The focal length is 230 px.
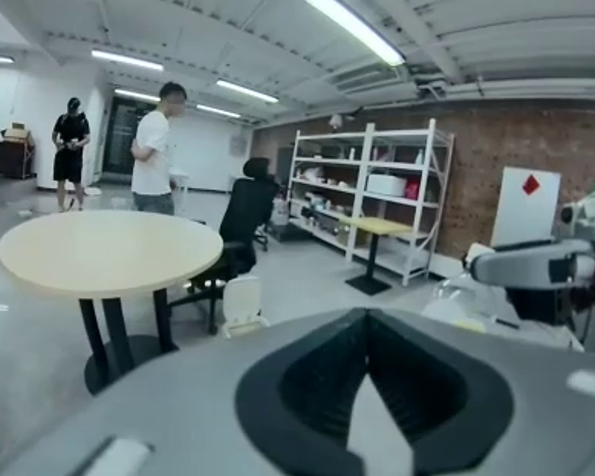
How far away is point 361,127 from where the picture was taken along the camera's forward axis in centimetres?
357.3

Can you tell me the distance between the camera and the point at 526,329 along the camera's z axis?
4.739ft

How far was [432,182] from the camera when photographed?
254.1 cm

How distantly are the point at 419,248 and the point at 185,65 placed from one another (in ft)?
16.271

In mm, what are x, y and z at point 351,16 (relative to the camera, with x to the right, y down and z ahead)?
(308, -1683, 1242)

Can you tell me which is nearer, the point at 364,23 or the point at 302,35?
the point at 364,23

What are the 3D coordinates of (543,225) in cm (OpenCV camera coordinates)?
(196.3, -1.2, 120.6)

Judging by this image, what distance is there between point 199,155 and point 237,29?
4010 millimetres

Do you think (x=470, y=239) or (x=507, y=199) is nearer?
(x=507, y=199)

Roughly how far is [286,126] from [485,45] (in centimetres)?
495.2

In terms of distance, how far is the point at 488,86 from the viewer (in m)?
1.500

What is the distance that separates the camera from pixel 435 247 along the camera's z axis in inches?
102.29

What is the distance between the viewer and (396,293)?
228.0 centimetres

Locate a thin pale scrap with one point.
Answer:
(381, 458)

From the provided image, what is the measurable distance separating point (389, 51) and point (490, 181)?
6.049 feet

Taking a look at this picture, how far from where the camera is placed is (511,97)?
1.447 m

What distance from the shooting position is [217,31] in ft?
6.972
